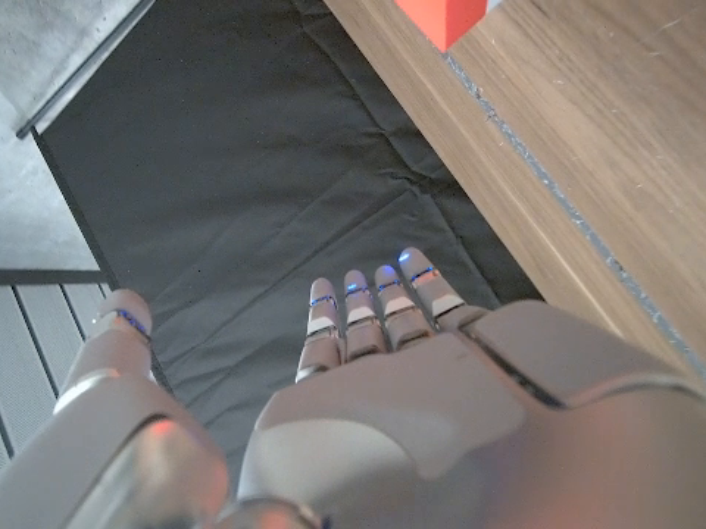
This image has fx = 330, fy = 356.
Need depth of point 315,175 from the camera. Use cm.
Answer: 68.5 centimetres
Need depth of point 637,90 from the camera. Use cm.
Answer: 19.7 centimetres
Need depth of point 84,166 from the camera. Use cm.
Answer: 83.0 centimetres
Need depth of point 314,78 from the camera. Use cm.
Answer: 68.4 centimetres
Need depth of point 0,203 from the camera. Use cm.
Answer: 99.6 centimetres
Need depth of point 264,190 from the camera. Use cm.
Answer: 71.2 centimetres
